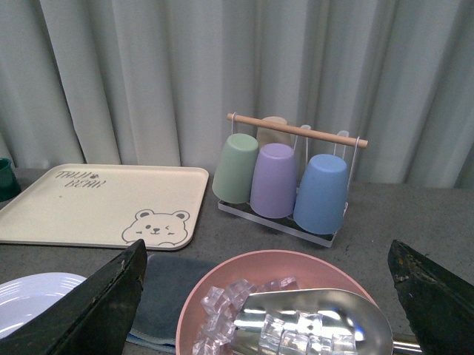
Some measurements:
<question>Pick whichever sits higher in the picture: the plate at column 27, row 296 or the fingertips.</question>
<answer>The fingertips are higher in the picture.</answer>
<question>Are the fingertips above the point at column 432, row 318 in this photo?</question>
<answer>Yes.</answer>
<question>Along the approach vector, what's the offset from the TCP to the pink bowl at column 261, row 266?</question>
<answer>It's 18.4 cm.</answer>
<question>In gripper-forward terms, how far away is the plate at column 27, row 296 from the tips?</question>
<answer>18.5 cm ahead.</answer>
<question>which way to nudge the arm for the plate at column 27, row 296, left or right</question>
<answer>Easy: left.</answer>
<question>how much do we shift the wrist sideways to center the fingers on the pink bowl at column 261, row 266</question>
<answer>2.0 cm to the right, roughly.</answer>
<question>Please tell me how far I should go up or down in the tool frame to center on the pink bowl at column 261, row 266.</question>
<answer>Move the gripper 20.2 cm down.</answer>
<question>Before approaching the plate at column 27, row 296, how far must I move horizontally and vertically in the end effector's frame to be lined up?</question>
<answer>You'd move 29.1 cm to the left and 26.1 cm down.</answer>
